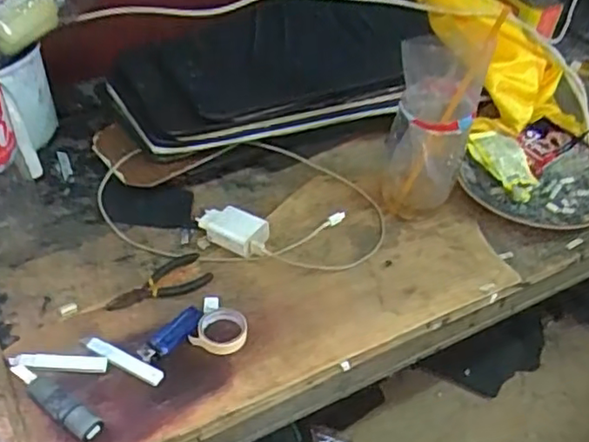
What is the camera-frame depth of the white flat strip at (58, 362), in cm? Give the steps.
Edge pixels: (9, 361), (107, 365)
Physical span parallel to the image plane: about 9.6 cm
Apparent span = sqrt((107 - 9)^2 + (365 - 361)^2) = 98 px
Focal length: about 620 px
Depth = focal length * physical span / apparent span = 620 * 9.6 / 98 = 60.7 cm
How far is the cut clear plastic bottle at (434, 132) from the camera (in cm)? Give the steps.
Edge pixels: (499, 22), (395, 215)
Physical span parallel to the image plane: about 25.6 cm
Apparent span = sqrt((499 - 395)^2 + (215 - 22)^2) = 219 px
Depth = focal length * physical span / apparent span = 620 * 25.6 / 219 = 72.5 cm
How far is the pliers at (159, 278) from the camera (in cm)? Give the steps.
Edge pixels: (104, 306), (213, 277)
Physical span parallel to the image plane: about 12.3 cm
Apparent span = sqrt((213 - 104)^2 + (306 - 277)^2) = 113 px
Depth = focal length * physical span / apparent span = 620 * 12.3 / 113 = 67.5 cm
